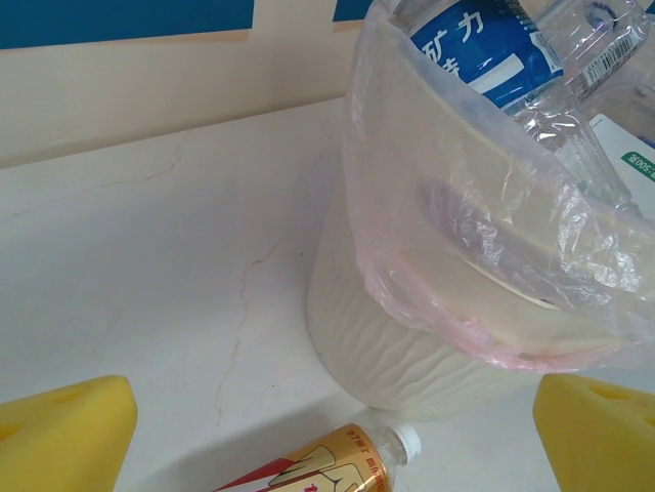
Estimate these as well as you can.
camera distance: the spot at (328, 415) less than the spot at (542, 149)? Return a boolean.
False
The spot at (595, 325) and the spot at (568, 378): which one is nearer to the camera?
The spot at (568, 378).
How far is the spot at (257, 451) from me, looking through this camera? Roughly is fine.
337 millimetres.
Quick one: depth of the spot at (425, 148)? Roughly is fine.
162 millimetres.
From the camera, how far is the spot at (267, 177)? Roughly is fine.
526 millimetres.
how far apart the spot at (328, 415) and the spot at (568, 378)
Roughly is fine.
314 millimetres.
